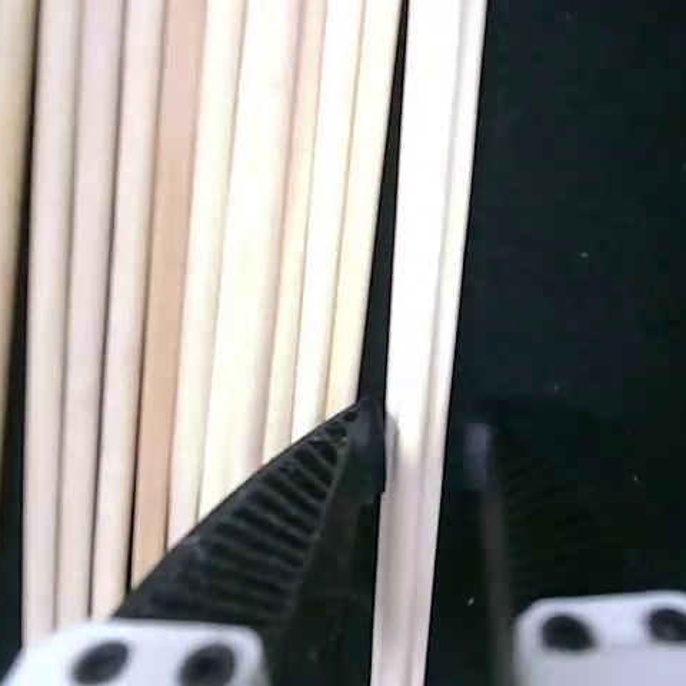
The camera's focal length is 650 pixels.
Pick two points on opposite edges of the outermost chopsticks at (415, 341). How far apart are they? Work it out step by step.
Actual size: about 1.2 cm
Edge pixels: (389, 340), (453, 344)
Size in the image = sqrt((453 - 389)^2 + (344 - 340)^2) = 64 px
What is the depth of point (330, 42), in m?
0.104
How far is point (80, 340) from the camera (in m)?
0.115
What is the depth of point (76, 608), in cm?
13.0
